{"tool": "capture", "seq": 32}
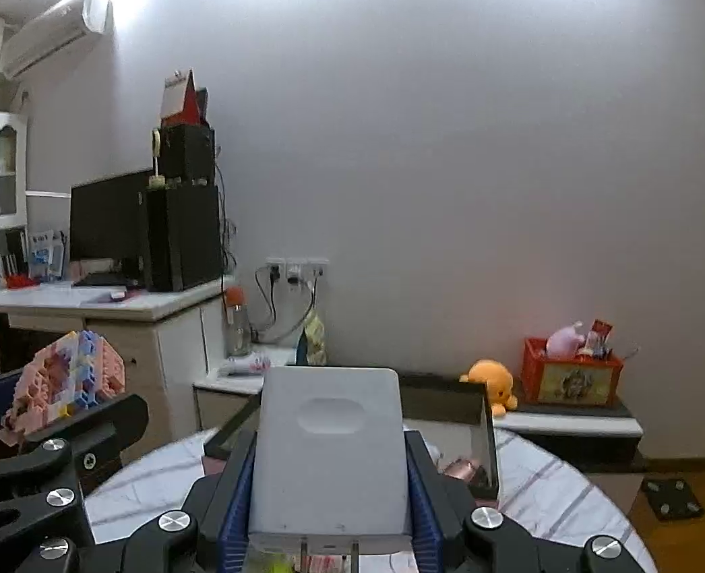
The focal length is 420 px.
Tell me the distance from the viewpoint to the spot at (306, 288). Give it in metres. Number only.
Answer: 1.51
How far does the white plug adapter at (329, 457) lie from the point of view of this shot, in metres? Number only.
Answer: 0.09
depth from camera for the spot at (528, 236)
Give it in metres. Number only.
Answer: 1.32
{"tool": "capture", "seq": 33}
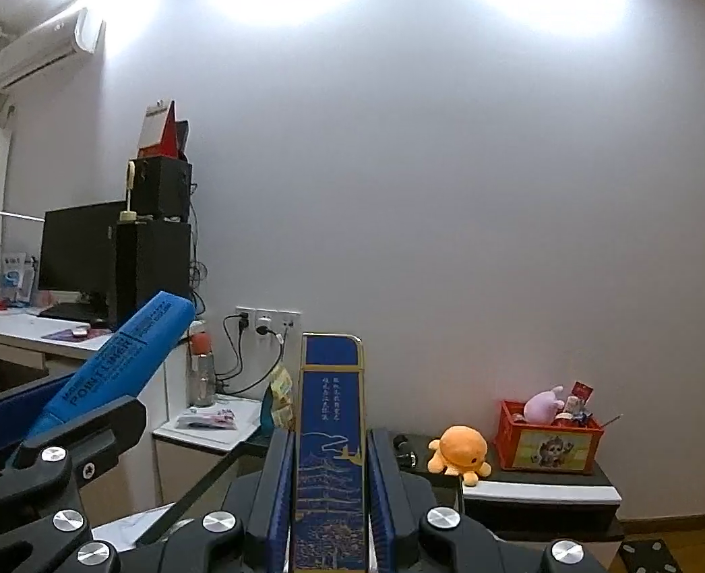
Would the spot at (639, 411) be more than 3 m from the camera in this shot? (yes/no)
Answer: No.
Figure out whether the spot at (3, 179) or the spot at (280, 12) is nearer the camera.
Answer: spot at (280, 12)
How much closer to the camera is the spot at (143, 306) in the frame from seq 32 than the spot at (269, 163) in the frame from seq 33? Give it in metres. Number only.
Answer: 0.30
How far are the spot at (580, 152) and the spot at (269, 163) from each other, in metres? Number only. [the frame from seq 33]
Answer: 1.08
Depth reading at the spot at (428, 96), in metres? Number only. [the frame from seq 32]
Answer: 1.31
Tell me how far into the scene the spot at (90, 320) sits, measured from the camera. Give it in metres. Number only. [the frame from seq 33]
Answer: 1.26
